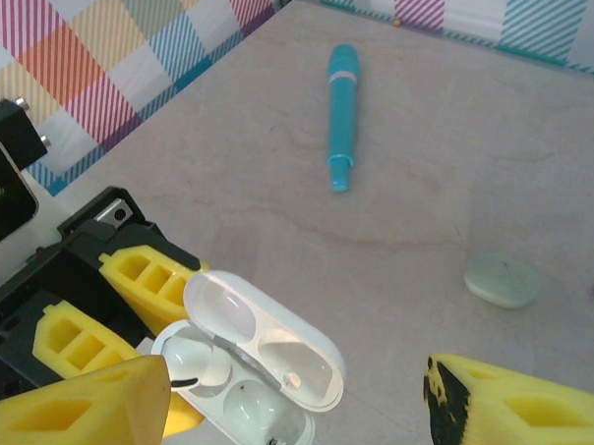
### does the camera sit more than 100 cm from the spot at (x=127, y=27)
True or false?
False

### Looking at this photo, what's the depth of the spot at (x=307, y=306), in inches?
Approximately 15.6 in.

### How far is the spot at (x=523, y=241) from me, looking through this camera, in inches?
About 14.8 in.

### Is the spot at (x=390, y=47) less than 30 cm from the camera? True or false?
False

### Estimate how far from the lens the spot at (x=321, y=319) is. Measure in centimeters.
Somewhere near 38.6 cm.

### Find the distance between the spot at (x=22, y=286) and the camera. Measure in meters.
The camera is 0.142 m from the spot at (x=22, y=286).

